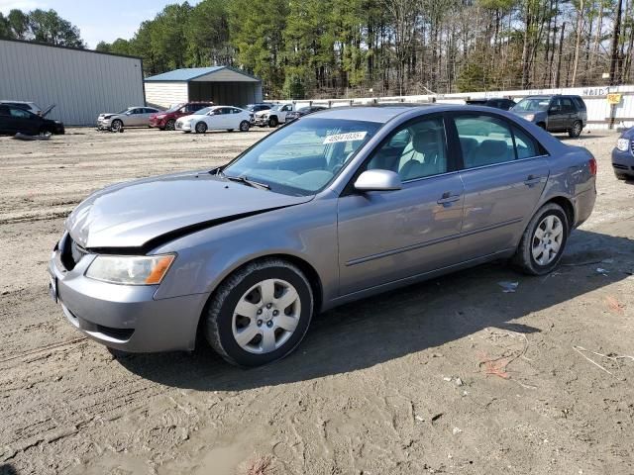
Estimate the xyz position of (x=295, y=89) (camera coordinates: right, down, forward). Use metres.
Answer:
(-2.63, -18.27, 64.81)

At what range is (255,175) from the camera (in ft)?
13.8

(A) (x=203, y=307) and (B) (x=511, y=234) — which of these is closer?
(A) (x=203, y=307)

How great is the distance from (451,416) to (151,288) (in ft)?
6.07

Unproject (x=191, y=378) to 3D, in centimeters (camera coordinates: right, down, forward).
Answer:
(-80, 90, 334)

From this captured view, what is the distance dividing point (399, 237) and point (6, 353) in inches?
114

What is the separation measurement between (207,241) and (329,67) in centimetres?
7361

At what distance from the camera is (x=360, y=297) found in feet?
12.9

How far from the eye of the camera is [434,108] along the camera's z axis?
4414 millimetres

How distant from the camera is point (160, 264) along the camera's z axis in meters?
3.00

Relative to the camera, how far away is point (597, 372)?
3461mm

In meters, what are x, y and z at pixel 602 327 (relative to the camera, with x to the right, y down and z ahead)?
(2.25, 0.70, 4.13)

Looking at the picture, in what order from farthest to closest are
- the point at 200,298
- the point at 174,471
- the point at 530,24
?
1. the point at 530,24
2. the point at 200,298
3. the point at 174,471

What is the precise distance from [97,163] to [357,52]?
57.9m

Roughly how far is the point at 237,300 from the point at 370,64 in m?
69.3

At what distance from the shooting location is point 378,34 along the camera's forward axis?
218 feet

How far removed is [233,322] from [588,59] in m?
53.4

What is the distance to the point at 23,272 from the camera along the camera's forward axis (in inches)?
211

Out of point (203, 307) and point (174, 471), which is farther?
point (203, 307)

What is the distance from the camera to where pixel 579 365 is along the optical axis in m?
3.54

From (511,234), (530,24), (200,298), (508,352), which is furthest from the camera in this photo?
(530,24)

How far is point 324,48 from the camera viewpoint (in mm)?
70375

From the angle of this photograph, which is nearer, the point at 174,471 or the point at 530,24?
the point at 174,471
